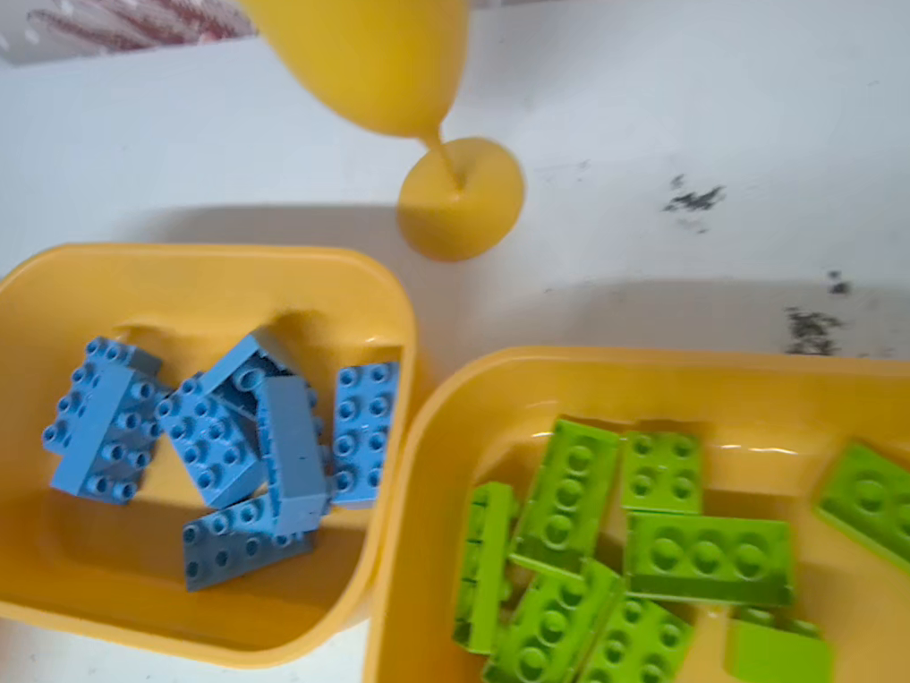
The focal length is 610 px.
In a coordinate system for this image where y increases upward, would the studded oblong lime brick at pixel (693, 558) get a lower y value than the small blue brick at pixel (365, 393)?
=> Yes.
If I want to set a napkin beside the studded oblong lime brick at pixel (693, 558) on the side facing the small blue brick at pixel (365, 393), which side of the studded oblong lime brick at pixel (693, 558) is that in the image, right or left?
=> Left.
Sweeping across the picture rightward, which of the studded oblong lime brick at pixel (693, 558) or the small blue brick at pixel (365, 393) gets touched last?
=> The studded oblong lime brick.
